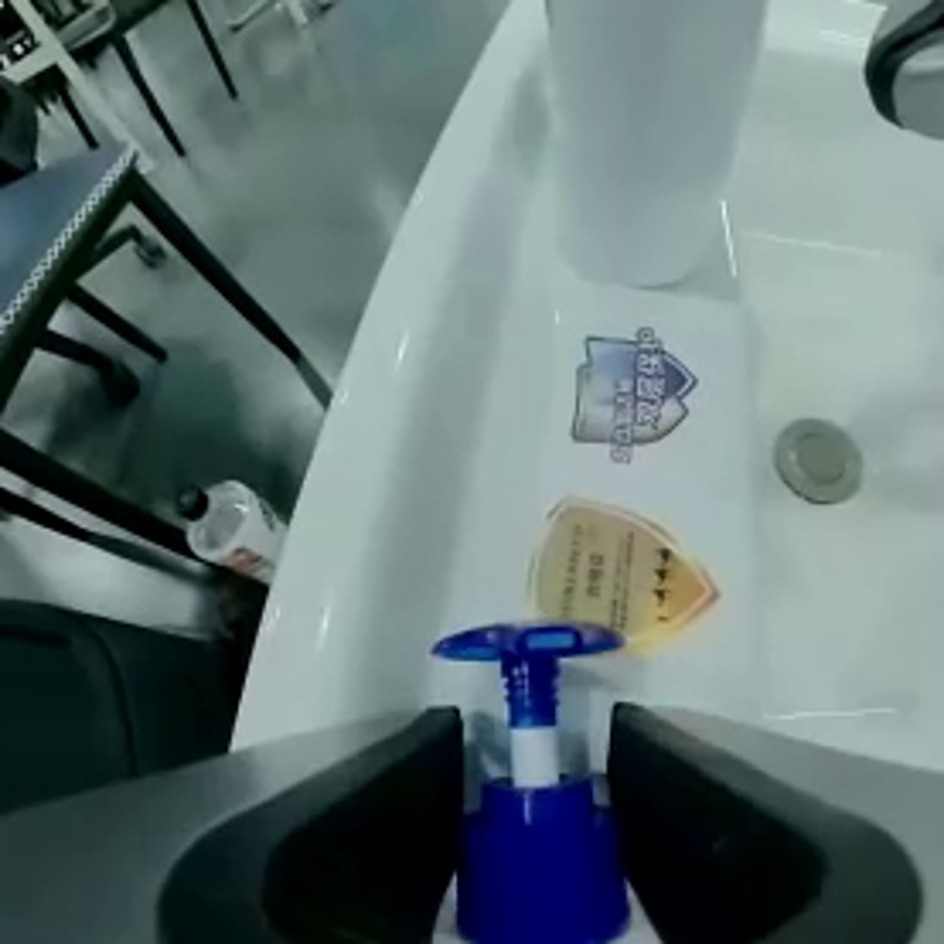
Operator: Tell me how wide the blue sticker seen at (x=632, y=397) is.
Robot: approximately 3.3 centimeters
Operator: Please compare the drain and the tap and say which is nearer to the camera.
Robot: the tap
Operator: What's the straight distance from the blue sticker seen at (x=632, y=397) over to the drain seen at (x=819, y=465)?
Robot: approximately 20.1 centimeters
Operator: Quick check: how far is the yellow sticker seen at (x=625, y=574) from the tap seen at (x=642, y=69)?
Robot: approximately 12.3 centimeters
